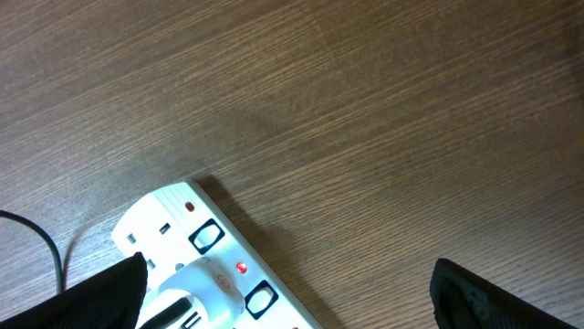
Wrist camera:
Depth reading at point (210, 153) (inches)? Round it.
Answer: 9 inches.
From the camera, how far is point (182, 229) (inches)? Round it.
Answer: 8 inches.
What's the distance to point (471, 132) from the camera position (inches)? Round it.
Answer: 8 inches.
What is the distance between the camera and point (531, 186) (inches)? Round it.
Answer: 8 inches.
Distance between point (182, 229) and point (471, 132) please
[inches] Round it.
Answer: 8 inches.
